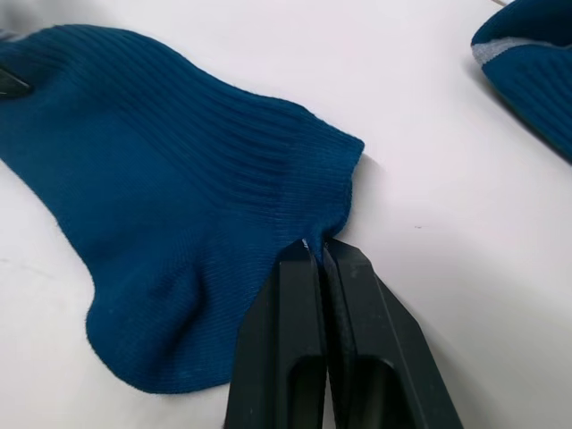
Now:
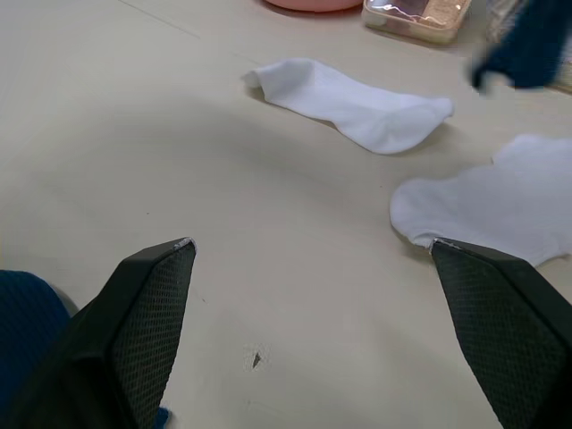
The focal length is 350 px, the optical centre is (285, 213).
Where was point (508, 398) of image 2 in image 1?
on the gripper
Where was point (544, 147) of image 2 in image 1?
out of view
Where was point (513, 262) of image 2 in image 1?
on the gripper
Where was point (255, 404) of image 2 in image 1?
out of view
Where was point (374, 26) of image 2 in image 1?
out of view
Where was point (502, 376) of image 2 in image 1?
on the gripper
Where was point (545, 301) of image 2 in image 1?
on the gripper
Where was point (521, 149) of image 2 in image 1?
out of view
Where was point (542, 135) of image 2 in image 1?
out of view
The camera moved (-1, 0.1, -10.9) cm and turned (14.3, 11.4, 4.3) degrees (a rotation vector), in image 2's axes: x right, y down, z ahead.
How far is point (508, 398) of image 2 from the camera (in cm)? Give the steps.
In image 1: it moves with the camera, so can't triangulate
Depth by eye ≈ 6.7 cm
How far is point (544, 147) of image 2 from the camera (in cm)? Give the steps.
In image 1: out of view, so can't triangulate
Depth by eye ≈ 27.5 cm
